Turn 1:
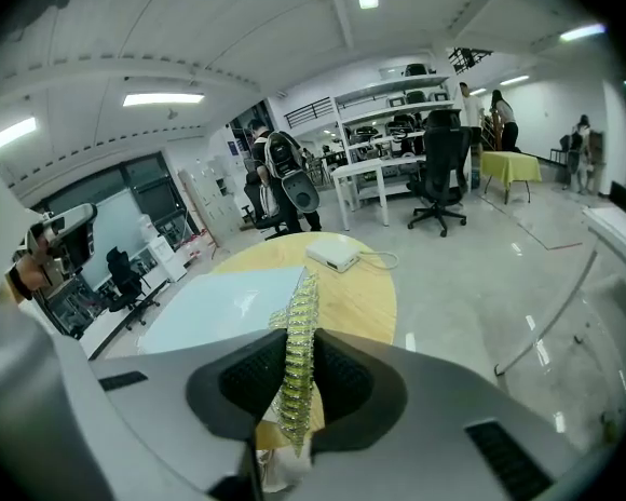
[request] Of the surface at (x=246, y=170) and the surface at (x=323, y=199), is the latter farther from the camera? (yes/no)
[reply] No
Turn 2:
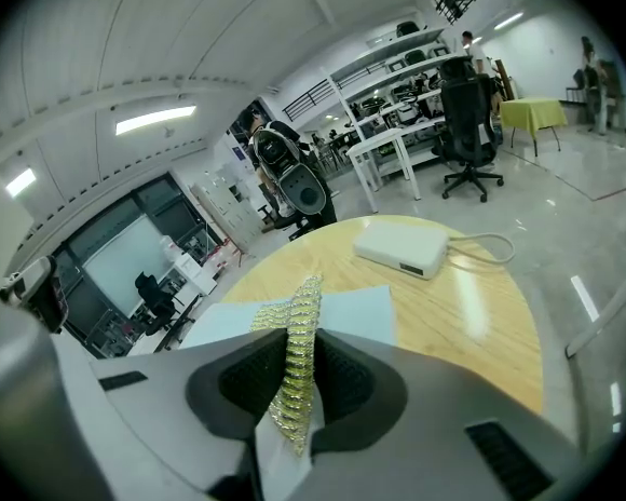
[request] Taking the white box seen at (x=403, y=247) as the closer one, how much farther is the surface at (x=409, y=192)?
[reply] About 1.63 metres
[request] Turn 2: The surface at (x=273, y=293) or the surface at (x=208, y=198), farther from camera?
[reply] The surface at (x=208, y=198)
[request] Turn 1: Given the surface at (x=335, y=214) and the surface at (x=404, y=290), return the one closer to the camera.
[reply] The surface at (x=404, y=290)
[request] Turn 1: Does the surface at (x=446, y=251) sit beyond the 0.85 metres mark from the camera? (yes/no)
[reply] Yes
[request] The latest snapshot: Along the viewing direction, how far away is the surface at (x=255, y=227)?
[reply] About 3.83 metres
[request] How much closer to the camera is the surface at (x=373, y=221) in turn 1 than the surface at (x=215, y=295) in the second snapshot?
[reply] 0.39 metres
